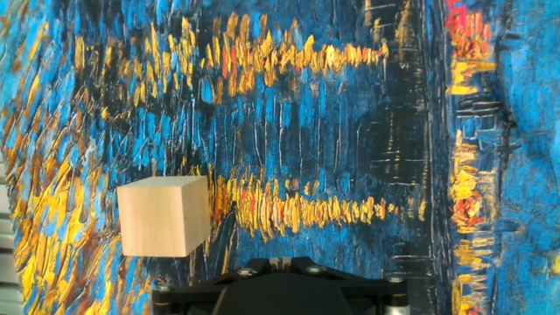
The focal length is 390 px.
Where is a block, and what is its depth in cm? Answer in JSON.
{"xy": [164, 206], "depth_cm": 33.4}
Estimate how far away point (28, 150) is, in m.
0.422
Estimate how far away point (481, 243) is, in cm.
34.8
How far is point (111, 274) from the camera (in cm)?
42.2
